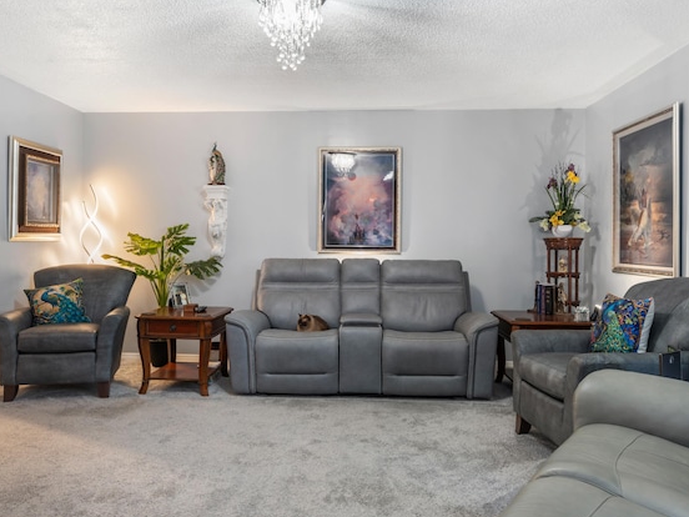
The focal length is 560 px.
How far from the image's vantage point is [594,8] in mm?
2953

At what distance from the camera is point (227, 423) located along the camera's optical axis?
3.38 m

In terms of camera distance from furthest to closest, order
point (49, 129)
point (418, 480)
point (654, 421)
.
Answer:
point (49, 129), point (418, 480), point (654, 421)

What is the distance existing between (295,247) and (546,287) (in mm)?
2175

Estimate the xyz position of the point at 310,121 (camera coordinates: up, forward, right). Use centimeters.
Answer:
(125, 509, -32)

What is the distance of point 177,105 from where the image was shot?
491 centimetres

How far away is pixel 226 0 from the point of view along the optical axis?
111 inches

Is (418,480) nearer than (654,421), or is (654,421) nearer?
(654,421)

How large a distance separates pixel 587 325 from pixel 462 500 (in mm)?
2109

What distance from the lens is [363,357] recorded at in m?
4.01

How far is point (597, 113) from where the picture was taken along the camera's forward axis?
4731mm

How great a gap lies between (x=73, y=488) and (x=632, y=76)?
171 inches

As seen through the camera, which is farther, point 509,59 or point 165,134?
point 165,134

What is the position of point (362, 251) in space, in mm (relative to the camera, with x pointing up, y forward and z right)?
(62, 5047, 162)

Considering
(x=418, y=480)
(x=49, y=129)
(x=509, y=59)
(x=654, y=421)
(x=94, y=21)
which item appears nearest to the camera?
(x=654, y=421)

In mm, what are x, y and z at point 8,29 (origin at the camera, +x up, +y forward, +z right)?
(1341, 3197, -1969)

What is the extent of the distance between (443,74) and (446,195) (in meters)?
1.25

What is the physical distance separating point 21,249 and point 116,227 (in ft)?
3.17

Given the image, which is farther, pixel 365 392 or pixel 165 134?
pixel 165 134

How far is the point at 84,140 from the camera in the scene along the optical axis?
204 inches

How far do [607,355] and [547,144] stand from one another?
2.83m

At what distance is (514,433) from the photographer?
3279mm

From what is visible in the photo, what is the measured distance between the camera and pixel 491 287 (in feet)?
16.5
